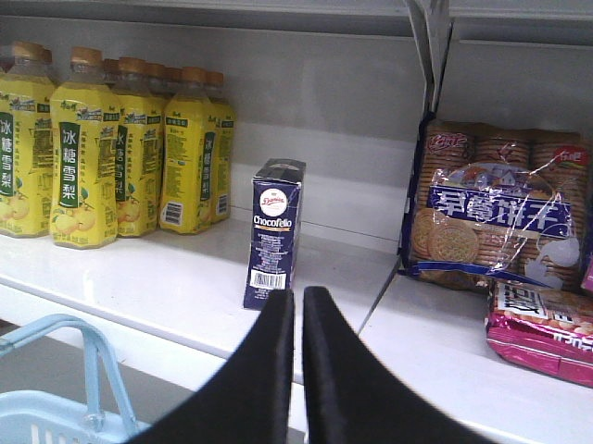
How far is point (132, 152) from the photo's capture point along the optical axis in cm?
54.1

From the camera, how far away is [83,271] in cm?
45.3

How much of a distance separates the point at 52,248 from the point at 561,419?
1.610ft

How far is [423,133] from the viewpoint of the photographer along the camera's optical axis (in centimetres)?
55.2

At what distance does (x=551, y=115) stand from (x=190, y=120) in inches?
16.76

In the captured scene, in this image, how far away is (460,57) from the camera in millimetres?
557

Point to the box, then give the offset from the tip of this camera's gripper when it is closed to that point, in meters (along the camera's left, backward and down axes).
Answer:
(273, 236), offset (0.019, -0.266, -0.006)

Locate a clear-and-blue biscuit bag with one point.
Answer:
(490, 214)

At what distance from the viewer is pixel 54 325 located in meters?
0.327

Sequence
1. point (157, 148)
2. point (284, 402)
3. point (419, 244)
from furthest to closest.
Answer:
point (157, 148)
point (419, 244)
point (284, 402)

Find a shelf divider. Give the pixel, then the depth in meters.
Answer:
[422,55], 0.478 meters

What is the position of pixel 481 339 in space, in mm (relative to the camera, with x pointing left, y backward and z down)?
(-157, -392, 112)

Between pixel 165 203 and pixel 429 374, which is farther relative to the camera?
pixel 165 203

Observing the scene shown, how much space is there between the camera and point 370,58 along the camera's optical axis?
0.598 m

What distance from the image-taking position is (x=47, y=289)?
40.8cm

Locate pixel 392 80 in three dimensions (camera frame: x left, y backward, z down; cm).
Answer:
(-12.4, -59.3, -16.5)

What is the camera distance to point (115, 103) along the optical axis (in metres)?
0.507

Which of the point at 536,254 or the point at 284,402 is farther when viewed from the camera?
the point at 536,254

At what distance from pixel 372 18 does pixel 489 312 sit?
30.9 cm

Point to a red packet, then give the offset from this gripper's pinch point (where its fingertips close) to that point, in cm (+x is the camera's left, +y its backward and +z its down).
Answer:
[542, 328], offset (-17.8, -21.5, 5.8)

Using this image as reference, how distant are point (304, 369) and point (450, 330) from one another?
0.339 meters
